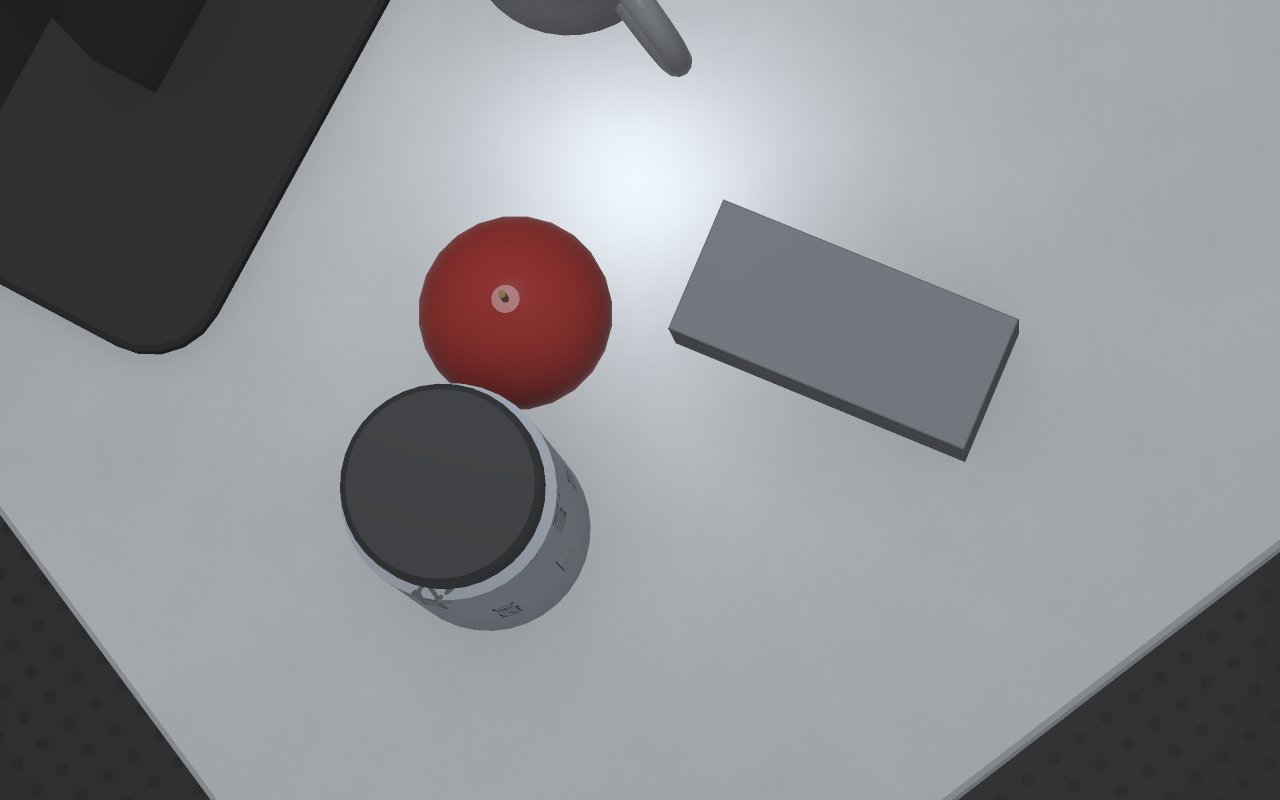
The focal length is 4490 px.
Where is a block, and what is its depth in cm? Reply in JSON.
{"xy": [844, 330], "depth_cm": 148.2}
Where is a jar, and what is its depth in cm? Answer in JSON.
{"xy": [464, 506], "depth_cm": 138.0}
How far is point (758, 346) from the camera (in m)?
1.484
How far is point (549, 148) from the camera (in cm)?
153.4
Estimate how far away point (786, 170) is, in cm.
152.6
